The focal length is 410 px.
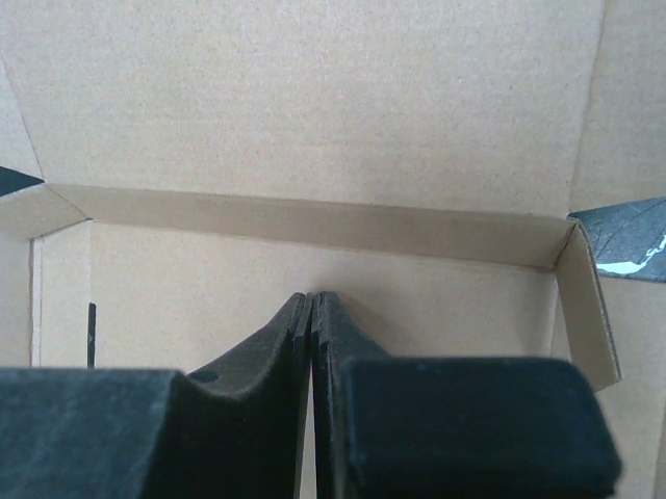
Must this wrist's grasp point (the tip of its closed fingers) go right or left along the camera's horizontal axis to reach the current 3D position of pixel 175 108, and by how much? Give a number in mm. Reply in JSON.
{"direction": "left", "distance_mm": 44}

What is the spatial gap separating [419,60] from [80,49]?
117 mm

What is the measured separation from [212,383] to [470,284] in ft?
0.36

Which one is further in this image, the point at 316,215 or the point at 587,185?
the point at 316,215

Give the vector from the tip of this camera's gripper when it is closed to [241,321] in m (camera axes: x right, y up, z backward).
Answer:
(-0.029, -0.011, -0.016)

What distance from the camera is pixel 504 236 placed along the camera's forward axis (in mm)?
119

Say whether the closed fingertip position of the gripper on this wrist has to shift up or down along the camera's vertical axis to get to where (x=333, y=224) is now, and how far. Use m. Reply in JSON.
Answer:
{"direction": "up", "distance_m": 0.026}

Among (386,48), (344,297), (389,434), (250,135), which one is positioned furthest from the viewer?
(344,297)

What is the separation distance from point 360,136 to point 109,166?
96mm

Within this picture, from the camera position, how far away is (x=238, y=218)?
0.15 meters

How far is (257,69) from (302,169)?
32 mm

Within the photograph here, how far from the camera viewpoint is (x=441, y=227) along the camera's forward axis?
0.400 ft

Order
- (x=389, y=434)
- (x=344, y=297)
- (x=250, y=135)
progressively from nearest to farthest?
(x=389, y=434), (x=250, y=135), (x=344, y=297)

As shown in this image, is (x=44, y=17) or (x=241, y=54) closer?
(x=241, y=54)

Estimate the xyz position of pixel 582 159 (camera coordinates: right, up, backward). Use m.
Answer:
(0.064, 0.024, -0.104)

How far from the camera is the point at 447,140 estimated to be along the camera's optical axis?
0.11m

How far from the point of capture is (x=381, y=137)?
0.375ft

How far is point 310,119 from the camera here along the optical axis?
4.69 inches

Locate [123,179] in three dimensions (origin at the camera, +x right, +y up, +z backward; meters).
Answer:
(-0.077, 0.027, -0.150)

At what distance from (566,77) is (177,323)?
0.16 meters

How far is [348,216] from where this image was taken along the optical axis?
0.13 m

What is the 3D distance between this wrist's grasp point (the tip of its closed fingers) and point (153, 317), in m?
0.08

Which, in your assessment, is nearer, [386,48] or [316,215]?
[386,48]

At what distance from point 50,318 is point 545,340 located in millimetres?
220

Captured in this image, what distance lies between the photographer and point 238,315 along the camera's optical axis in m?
0.17

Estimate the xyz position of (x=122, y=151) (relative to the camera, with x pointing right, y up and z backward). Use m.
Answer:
(-0.076, 0.037, -0.146)

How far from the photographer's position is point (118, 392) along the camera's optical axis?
32 millimetres
